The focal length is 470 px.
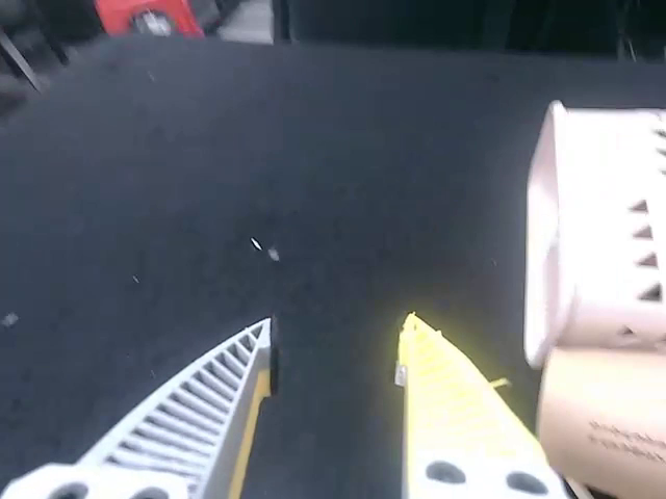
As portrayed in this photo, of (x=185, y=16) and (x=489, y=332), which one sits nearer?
(x=489, y=332)

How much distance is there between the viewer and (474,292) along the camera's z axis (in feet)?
0.91

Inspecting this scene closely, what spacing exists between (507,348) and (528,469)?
19.2cm

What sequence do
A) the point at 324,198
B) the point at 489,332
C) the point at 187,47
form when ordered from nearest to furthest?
the point at 489,332
the point at 324,198
the point at 187,47

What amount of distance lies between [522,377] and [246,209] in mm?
214

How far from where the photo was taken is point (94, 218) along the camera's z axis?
0.37 metres

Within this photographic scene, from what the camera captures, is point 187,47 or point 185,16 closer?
point 187,47

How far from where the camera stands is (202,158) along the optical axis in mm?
398

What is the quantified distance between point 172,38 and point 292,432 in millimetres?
468

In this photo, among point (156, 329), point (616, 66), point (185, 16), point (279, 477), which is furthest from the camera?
point (185, 16)

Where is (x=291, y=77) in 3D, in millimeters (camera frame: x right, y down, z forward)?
(-29, -159, 455)

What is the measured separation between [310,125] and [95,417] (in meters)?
0.27

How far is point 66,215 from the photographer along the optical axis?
14.79 inches

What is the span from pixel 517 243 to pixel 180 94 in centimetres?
34.3

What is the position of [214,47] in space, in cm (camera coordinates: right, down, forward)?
(-11.5, -21.2, 51.3)

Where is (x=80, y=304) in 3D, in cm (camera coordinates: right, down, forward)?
(-16.0, 4.0, 31.6)

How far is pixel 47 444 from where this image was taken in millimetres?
255

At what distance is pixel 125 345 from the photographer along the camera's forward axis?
0.945 feet

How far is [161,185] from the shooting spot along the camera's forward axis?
0.38m

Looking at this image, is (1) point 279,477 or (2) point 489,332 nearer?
(1) point 279,477

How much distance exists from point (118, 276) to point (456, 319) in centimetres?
22.5

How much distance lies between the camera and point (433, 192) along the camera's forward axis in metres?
0.34

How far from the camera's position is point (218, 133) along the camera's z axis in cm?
41.6
